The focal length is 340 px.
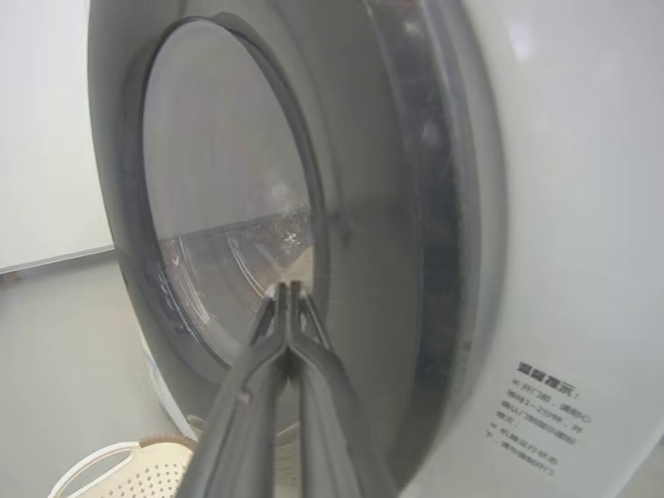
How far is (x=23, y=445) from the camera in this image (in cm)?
49.6

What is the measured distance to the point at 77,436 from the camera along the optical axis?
529 mm

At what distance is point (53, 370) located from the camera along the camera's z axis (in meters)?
0.649

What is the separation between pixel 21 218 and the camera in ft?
2.984

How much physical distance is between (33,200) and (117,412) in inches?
29.65

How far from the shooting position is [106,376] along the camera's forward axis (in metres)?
0.657

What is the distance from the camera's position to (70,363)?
2.208 feet

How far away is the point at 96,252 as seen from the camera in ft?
3.625

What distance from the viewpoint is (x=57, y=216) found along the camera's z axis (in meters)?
0.978

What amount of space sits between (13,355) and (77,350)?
0.442 ft

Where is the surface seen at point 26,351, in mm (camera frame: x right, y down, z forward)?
(-690, 235, 683)

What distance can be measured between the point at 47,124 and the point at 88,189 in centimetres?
22.1

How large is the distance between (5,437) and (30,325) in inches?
13.87

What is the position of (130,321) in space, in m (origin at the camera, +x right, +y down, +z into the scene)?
(-0.518, 0.190, 0.822)

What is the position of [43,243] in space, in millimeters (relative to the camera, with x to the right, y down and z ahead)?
(-919, -16, 974)

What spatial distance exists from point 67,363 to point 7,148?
645 millimetres

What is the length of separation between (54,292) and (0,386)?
0.380 meters

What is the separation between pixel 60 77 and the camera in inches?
33.98
